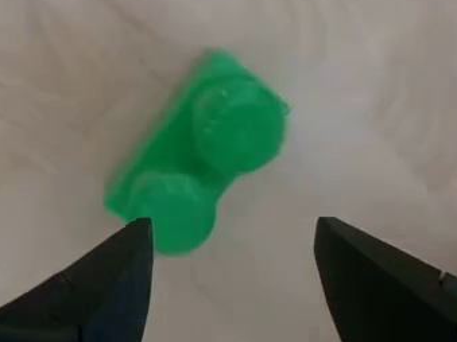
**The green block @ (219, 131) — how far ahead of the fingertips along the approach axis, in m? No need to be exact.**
0.03 meters from the fingertips.

